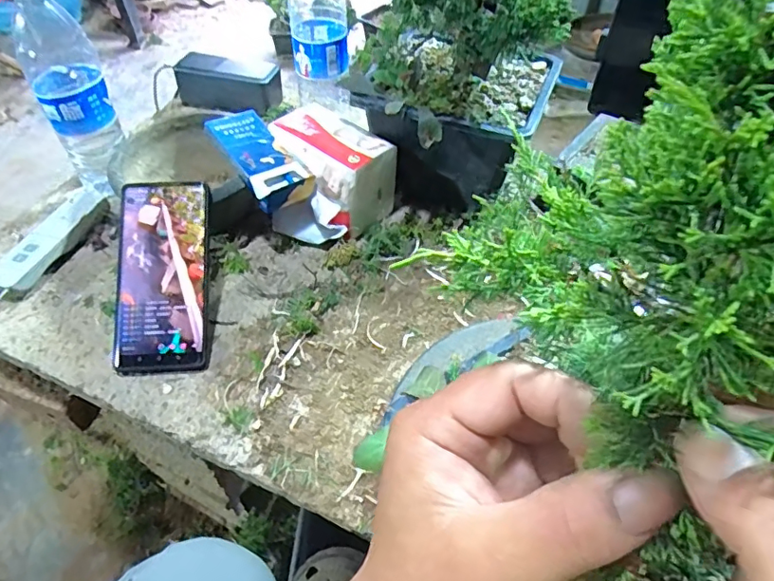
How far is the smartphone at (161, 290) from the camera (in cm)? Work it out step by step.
Opposite edges: (162, 182), (161, 374)
Real span parallel to the image plane ≈ 16.8 cm
Apparent span = √((162 − 161)² + (374 − 182)²) = 192 px
Focal length ≈ 540 px
Distance = focal length × real span ÷ apparent span = 540 × 16.8 ÷ 192 = 47.2 cm
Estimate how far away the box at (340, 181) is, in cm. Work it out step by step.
Opposite edges: (317, 103), (317, 243)
Real span parallel to the image plane ≈ 14.4 cm
Apparent span = 243 − 103 = 140 px
Distance = focal length × real span ÷ apparent span = 540 × 14.4 ÷ 140 = 55.5 cm
